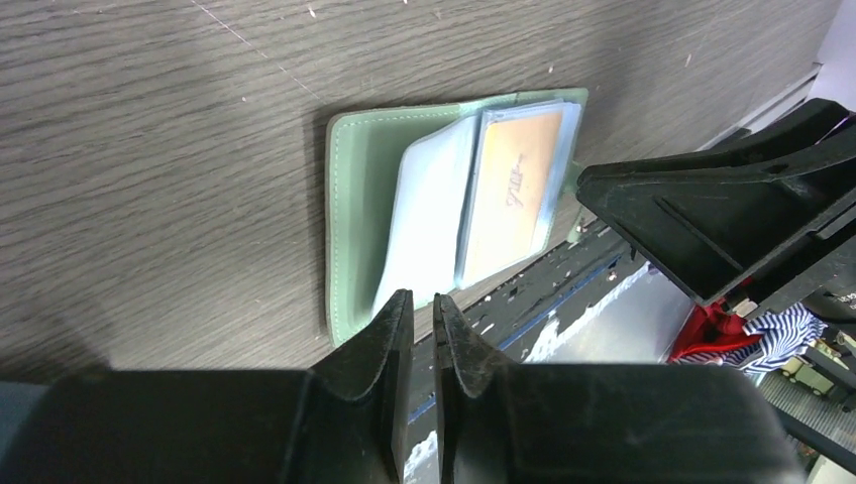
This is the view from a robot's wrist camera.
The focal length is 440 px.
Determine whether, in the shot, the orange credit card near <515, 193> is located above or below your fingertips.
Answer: above
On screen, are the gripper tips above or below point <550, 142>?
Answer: below
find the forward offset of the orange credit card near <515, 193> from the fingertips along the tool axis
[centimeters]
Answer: 8.2
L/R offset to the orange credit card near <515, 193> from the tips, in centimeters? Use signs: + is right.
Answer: 4.7
